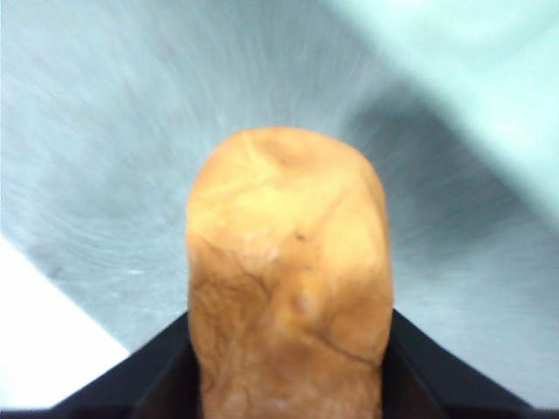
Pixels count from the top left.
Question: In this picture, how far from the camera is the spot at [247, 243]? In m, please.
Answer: 0.077 m

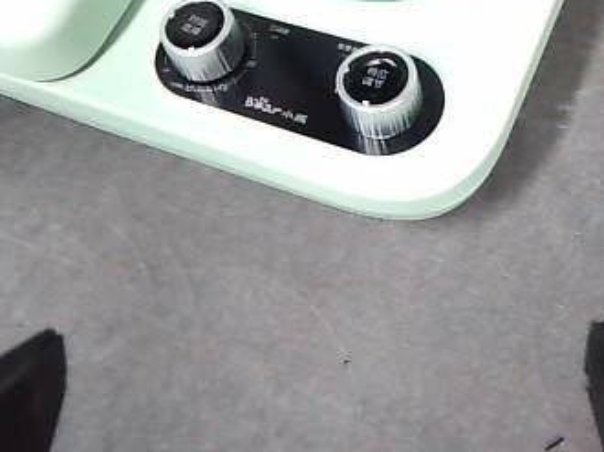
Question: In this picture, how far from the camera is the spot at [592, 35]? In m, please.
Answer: 0.401 m

